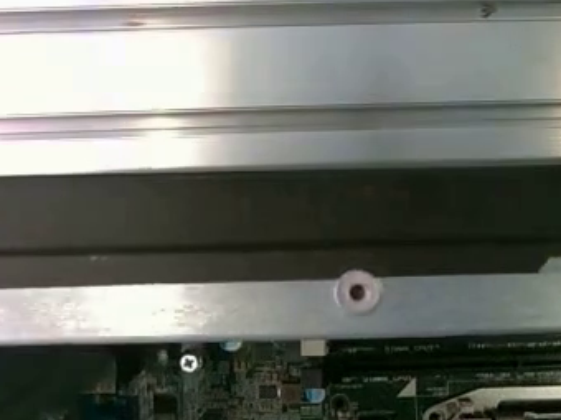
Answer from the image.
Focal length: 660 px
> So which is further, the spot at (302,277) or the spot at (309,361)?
the spot at (309,361)
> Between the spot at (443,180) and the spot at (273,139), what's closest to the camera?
the spot at (443,180)
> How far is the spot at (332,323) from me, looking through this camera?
roughly 7.1 centimetres
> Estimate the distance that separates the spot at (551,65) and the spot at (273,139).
roughly 11.3 centimetres
